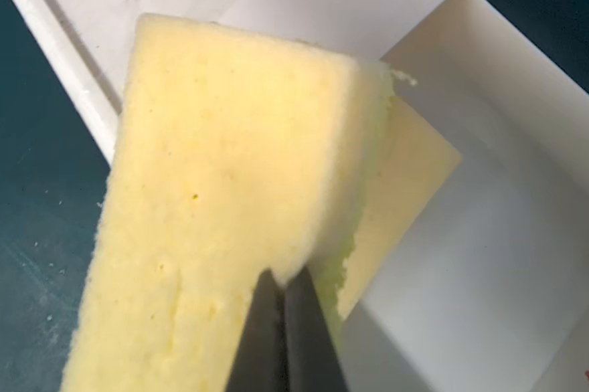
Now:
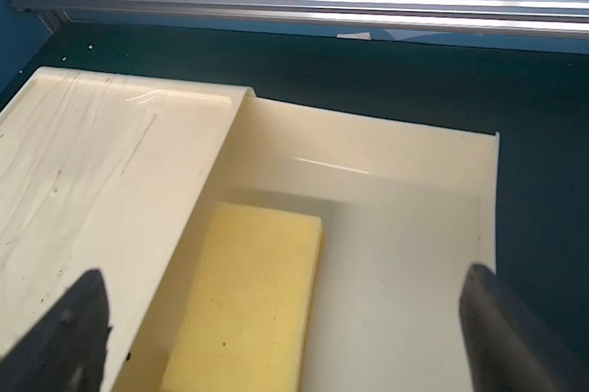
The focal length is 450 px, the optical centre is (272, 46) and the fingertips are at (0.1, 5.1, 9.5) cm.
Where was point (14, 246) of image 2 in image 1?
out of view
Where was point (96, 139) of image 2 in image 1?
out of view
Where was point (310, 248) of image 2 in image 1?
[438, 178]
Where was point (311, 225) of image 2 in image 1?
[450, 157]
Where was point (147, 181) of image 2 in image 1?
[311, 9]
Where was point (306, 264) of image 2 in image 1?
[425, 189]
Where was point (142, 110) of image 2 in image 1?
out of view
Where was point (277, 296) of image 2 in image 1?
[383, 200]
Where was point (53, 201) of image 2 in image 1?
out of view
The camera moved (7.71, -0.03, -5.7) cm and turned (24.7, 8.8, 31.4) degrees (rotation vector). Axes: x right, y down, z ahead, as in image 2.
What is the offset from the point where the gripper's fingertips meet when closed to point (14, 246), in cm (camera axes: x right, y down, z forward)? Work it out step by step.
In image 1: out of view, so can't triangulate
Depth ~ 26.8 cm
Right of the camera ~ -15.4 cm
Down from the camera ~ 11.1 cm
Offset = (right, down, depth) - fingertips = (-15.4, 11.1, 26.8) - (0.1, 5.1, 9.5) = (-15.5, 6.0, 17.3) cm
Between the fingers? no
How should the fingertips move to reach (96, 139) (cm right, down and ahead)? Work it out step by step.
In image 1: out of view, so can't triangulate
Depth ~ 31.1 cm
Right of the camera ~ -12.2 cm
Down from the camera ~ 6.0 cm
Offset = (right, down, depth) - fingertips = (-12.2, 6.0, 31.1) - (0.1, 5.1, 9.5) = (-12.3, 0.9, 21.6) cm
Between the fingers? no
